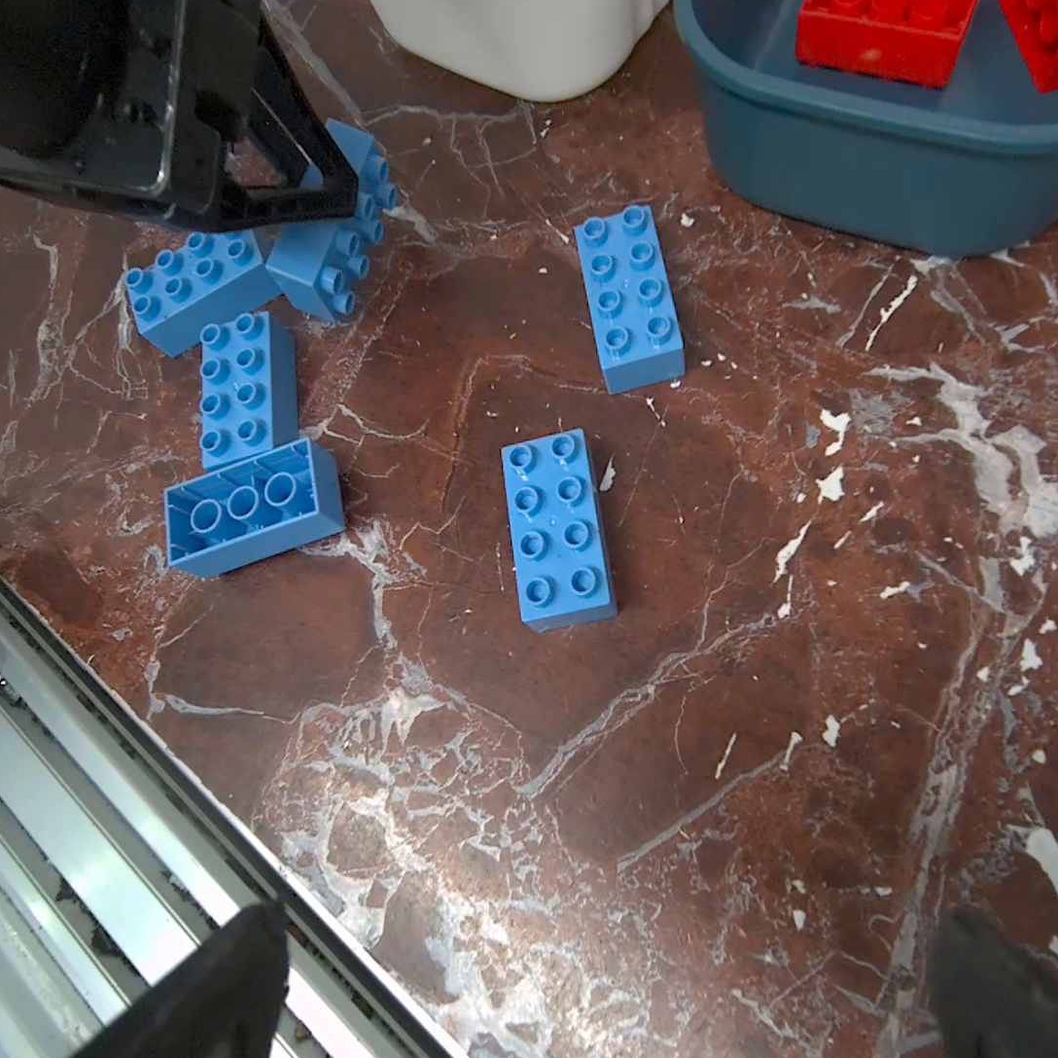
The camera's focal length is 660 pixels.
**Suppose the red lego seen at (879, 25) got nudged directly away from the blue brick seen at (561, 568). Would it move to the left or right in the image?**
Right

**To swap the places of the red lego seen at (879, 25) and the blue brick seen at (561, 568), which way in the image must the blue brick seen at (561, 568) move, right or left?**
Right

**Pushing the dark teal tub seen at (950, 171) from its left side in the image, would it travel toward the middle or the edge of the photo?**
The edge

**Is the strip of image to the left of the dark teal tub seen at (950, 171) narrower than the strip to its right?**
No

